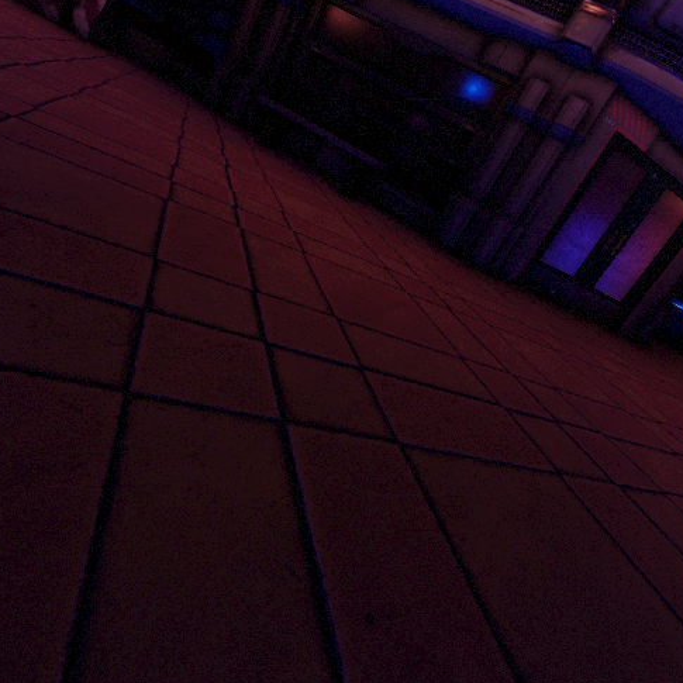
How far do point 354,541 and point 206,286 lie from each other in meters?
1.22

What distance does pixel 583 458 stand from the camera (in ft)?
7.50

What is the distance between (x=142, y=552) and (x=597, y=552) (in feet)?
4.94

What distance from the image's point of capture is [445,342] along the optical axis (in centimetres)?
281

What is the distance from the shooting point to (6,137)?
7.42ft

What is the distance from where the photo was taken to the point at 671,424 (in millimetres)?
3865

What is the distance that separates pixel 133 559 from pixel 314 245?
267 cm

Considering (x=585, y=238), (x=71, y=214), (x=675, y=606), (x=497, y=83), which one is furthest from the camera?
(x=585, y=238)

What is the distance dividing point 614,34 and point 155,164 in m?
5.63

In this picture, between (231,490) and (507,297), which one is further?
(507,297)

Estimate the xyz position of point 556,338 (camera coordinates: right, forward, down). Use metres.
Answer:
(2.32, 4.76, -0.04)

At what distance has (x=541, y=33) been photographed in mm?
5299

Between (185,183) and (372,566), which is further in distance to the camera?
(185,183)

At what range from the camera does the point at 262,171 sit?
4.93 metres

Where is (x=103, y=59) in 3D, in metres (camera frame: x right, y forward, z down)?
(-3.54, 6.54, -4.21)

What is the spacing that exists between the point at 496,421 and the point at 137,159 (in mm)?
2791

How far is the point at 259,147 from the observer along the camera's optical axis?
21.4ft

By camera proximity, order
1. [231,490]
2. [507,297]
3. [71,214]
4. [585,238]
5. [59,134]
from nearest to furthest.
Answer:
[231,490] → [71,214] → [59,134] → [507,297] → [585,238]

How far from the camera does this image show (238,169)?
435 centimetres

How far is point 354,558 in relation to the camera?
111 cm

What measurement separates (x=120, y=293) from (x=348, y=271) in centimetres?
181

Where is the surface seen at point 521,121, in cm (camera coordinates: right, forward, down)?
(255, 601, -311)

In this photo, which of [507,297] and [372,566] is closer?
[372,566]
